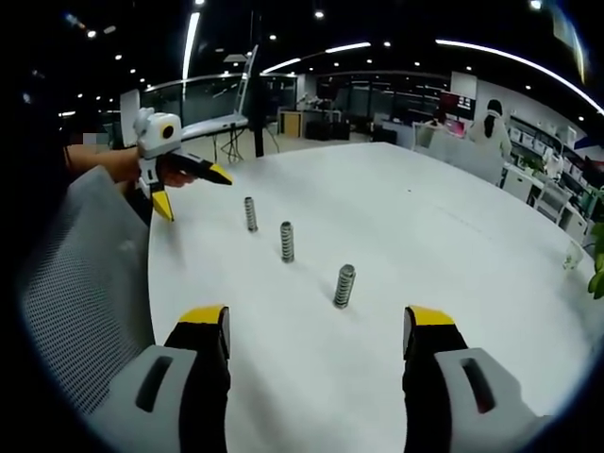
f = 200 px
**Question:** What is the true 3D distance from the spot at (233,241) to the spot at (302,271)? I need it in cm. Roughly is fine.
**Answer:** 13 cm

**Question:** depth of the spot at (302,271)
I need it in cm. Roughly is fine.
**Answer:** The spot at (302,271) sits about 25 cm away.

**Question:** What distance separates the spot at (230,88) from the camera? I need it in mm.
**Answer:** 4346 mm, roughly.

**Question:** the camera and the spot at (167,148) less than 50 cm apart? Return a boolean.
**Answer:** true

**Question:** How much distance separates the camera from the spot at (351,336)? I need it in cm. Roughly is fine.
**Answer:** Depth: 17 cm.

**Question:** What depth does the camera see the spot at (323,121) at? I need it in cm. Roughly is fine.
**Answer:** The camera is 483 cm from the spot at (323,121).

